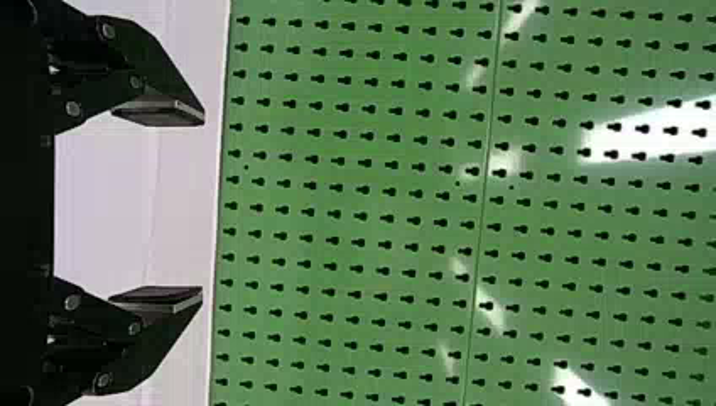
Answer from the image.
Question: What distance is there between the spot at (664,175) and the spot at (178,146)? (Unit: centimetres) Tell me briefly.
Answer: Around 89.0 centimetres.

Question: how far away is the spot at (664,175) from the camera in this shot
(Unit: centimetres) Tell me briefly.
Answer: Around 65.1 centimetres.

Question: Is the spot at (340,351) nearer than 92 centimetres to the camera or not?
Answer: Yes

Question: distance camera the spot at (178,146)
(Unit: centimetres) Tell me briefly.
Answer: Depth: 67.4 centimetres.

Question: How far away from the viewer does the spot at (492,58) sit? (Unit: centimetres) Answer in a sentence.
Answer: The depth is 65.7 centimetres.

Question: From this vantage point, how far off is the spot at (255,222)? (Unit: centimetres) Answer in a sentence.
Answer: I'd say 69.4 centimetres.

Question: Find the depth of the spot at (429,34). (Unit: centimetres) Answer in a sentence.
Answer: It's about 66.9 centimetres away.

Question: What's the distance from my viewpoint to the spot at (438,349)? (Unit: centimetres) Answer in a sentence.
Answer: The spot at (438,349) sits about 68.9 centimetres away.

